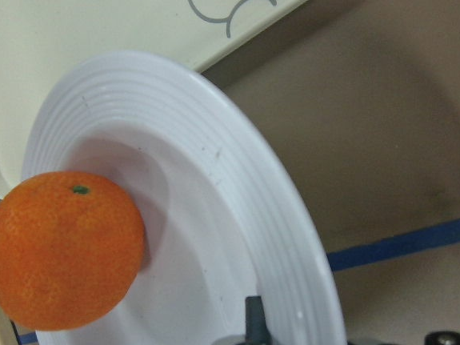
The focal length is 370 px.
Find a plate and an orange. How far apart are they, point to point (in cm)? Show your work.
Plate: at (132, 118), depth: about 14.8 cm
Orange: at (66, 235), depth: about 15.7 cm
Gap across the image: about 5.7 cm
Depth gap = 15.7 - 14.8 = 0.9 cm
Distance = sqrt(gap across the image^2 + depth gap^2) = sqrt(5.7^2 + 0.9^2) = 5.8 cm
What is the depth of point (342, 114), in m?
0.180
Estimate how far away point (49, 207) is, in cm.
15.8
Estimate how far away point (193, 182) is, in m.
0.152
